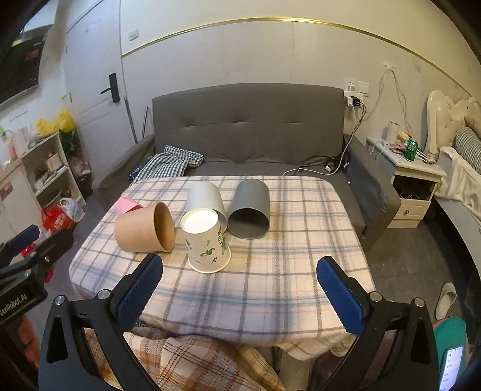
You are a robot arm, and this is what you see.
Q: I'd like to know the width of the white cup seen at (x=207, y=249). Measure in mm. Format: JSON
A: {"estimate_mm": 55}
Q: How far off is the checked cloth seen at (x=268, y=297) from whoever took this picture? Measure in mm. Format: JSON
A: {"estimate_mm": 223}
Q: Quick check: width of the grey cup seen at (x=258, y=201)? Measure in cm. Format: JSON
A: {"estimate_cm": 6.3}
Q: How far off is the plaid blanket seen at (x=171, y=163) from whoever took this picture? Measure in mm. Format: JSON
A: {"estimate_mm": 976}
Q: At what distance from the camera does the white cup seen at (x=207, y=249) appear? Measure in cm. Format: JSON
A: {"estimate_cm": 23.8}
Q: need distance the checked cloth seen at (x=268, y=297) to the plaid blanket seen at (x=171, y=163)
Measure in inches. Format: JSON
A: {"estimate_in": 36.6}
